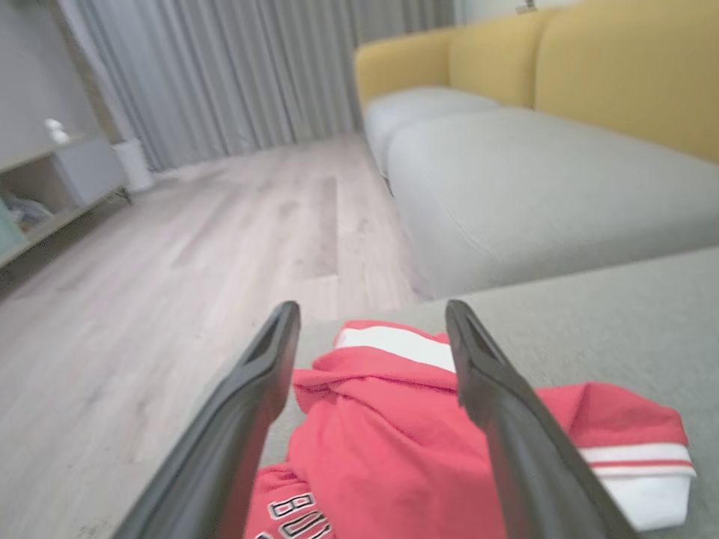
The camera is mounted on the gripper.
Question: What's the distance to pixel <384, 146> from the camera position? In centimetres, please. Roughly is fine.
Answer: About 167 cm

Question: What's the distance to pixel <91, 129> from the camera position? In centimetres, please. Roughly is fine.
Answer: About 277 cm

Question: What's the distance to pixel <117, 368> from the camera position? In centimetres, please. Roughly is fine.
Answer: About 104 cm

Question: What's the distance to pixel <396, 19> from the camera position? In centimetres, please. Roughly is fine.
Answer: About 313 cm

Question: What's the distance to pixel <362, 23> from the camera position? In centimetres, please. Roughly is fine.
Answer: About 312 cm

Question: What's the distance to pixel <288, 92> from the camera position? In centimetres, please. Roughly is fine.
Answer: About 333 cm

